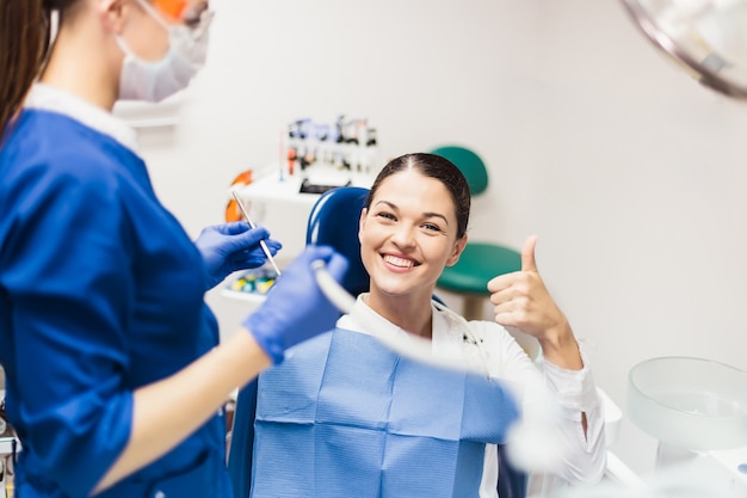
**Determine the physical width of the blue latex glove at <296, 305>. (in meters)**
0.08

**Out of the shelf with supplies at <292, 202> and the blue latex glove at <296, 305>, which one is the farther away?**
shelf with supplies

